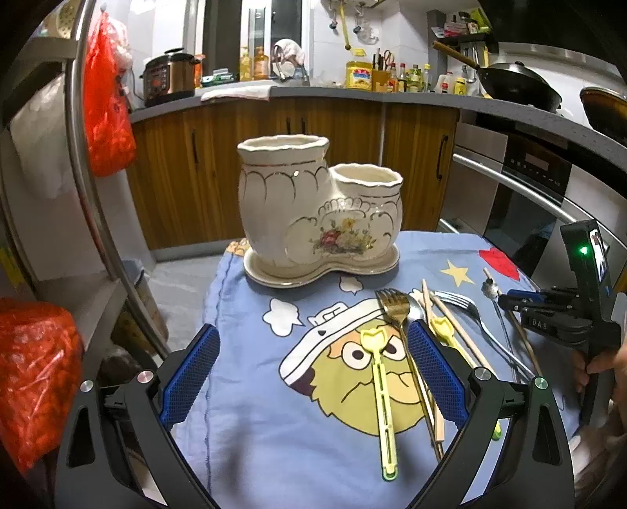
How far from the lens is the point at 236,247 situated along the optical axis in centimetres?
31.9

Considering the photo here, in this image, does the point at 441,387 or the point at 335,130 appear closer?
the point at 441,387

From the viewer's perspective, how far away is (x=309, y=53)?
3.740 ft

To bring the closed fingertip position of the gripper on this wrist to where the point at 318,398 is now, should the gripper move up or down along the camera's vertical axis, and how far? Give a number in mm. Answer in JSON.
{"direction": "down", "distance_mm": 71}

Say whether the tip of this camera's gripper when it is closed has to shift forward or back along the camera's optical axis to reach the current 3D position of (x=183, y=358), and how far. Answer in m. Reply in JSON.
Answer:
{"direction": "back", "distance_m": 0.052}

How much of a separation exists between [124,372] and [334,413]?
0.61 metres

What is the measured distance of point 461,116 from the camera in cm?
53.0

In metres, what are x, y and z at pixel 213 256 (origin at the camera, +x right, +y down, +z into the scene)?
(-0.524, -0.014, 1.188)

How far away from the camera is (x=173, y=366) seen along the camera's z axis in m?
0.07

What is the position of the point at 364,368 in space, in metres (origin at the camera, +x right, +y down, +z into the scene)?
(0.042, 0.092, 0.185)

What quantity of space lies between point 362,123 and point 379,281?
3.059ft

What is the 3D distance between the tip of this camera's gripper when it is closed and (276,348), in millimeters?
87

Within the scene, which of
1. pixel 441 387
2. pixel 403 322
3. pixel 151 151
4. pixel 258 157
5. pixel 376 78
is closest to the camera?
pixel 441 387

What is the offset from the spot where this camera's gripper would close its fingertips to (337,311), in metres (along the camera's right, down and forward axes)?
(0.024, 0.018, 0.110)

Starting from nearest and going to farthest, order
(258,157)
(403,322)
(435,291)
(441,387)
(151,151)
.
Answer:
(441,387) → (258,157) → (403,322) → (435,291) → (151,151)

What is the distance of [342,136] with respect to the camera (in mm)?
970

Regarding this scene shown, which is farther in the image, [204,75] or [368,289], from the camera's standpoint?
[204,75]

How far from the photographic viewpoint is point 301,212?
7.96 inches

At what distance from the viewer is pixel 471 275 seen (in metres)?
0.28

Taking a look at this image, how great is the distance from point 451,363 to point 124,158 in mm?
973

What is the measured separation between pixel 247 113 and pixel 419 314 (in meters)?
0.96

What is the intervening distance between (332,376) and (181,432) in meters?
0.13

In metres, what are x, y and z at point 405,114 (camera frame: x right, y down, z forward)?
(0.359, -0.566, 0.774)

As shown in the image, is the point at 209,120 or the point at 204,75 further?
the point at 204,75

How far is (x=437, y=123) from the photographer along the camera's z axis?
0.62 m

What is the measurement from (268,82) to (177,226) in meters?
1.02

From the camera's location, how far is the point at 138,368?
47.2cm
